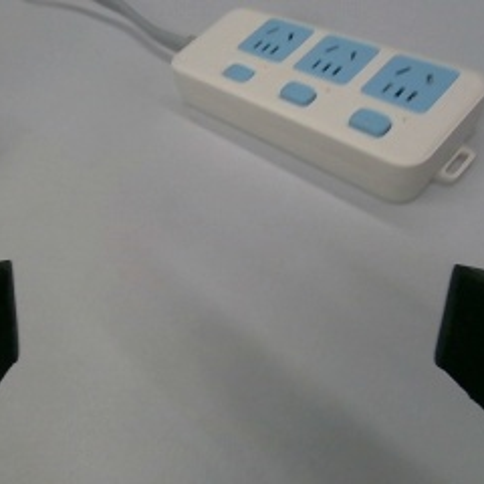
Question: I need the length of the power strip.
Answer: Approx. 16.7 cm

